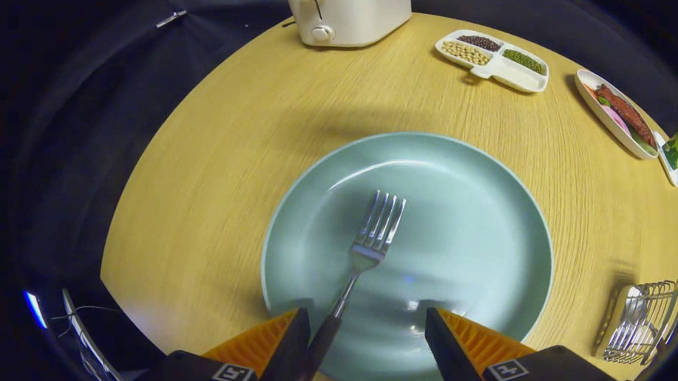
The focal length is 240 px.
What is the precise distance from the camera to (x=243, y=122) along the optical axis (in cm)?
25.7

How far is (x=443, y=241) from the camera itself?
156 mm

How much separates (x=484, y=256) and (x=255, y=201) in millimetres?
192

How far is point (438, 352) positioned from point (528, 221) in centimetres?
12.3

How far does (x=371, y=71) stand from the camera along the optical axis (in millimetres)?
266

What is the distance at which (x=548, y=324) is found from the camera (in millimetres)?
109

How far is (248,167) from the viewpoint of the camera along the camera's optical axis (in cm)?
22.4

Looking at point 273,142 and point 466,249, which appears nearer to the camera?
point 466,249

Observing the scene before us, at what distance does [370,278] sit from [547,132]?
255 millimetres

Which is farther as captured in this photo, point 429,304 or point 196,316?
point 196,316

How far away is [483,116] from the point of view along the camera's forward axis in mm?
208

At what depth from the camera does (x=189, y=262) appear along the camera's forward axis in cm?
19.2

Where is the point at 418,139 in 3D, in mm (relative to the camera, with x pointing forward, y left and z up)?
(174, -59, 46)

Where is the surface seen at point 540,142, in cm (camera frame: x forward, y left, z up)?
(18.2, -20.2, 6.7)

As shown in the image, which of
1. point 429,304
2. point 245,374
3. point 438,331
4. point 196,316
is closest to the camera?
point 245,374

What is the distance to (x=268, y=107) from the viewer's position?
0.856ft

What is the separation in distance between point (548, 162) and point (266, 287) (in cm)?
27.6
